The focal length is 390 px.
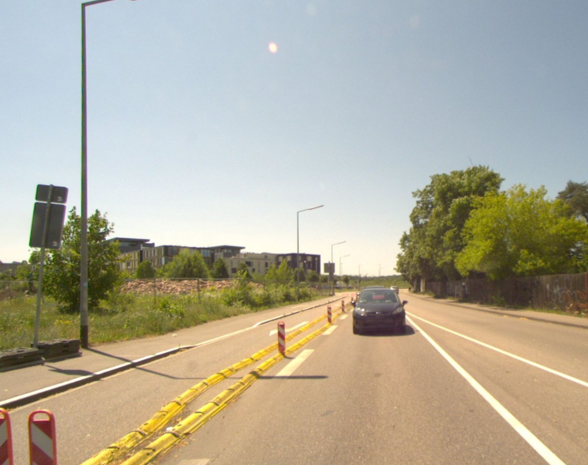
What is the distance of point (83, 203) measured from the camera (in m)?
11.0

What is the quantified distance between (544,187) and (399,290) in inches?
1786

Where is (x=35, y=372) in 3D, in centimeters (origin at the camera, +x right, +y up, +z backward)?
(-478, -275, -851)

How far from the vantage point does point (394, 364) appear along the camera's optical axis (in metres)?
7.56

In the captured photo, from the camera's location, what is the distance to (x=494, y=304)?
2571 cm

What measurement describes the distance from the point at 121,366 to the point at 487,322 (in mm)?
13714

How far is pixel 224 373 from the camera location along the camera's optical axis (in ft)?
26.0

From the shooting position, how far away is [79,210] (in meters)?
10.9

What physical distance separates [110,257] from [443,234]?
25.7 meters

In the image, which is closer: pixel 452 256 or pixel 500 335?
pixel 500 335

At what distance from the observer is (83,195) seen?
11042mm

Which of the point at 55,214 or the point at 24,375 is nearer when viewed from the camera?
the point at 24,375

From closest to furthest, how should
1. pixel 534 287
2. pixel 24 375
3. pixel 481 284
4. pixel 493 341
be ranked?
pixel 24 375 < pixel 493 341 < pixel 534 287 < pixel 481 284

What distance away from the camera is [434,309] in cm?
2462

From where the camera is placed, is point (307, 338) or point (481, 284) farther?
point (481, 284)

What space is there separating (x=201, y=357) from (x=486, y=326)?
10548mm

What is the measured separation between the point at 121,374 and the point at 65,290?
47.7 ft

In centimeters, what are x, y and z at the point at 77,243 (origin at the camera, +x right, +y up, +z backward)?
(-491, -36, -1076)

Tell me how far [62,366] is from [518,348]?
33.8ft

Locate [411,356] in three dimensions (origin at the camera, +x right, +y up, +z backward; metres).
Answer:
(2.69, -2.79, -8.32)

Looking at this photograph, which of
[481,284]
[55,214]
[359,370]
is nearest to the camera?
[359,370]

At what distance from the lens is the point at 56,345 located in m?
10.4

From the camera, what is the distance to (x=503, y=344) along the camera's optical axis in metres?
9.54
